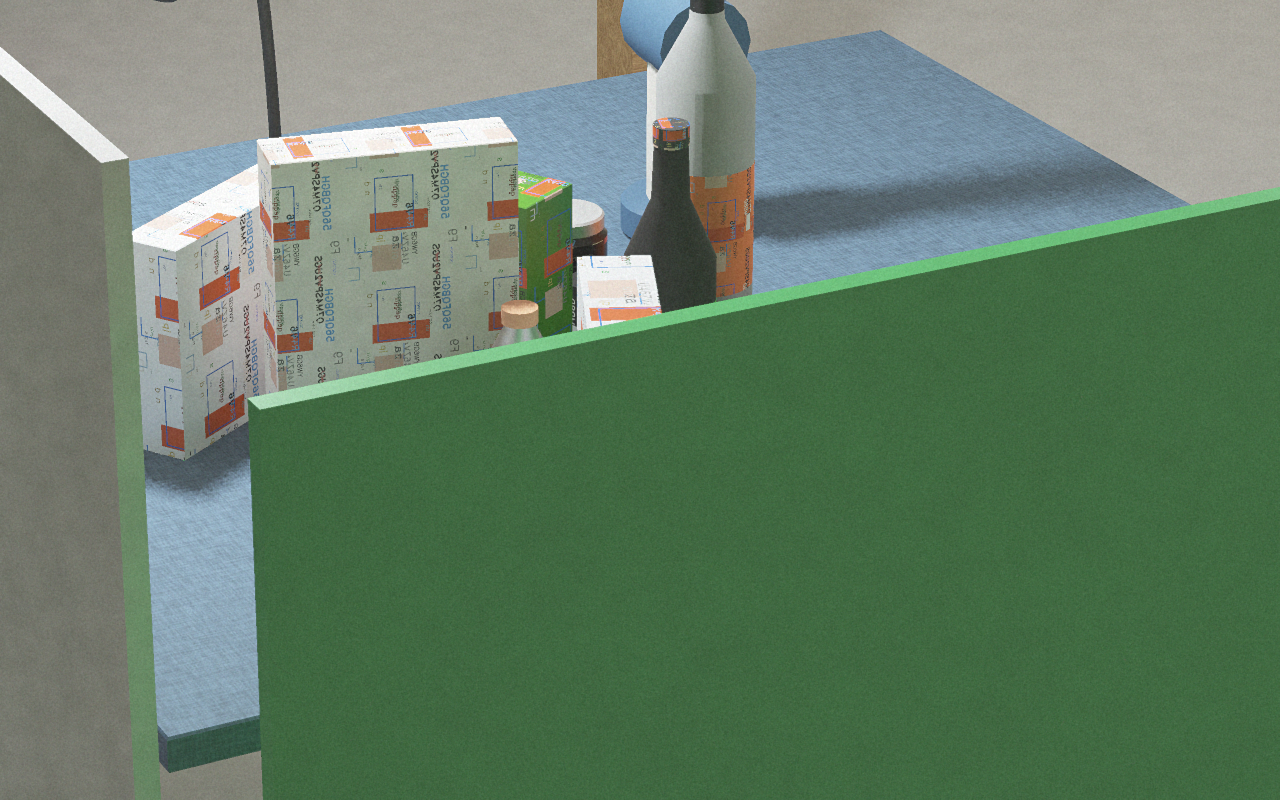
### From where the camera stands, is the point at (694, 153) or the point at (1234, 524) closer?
the point at (1234, 524)

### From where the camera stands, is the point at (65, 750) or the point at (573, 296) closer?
the point at (65, 750)

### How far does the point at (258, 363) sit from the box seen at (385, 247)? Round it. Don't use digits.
twenty-two centimetres

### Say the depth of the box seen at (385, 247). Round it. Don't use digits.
three hundred twenty-five centimetres

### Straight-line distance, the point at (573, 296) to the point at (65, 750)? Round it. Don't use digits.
seventy centimetres

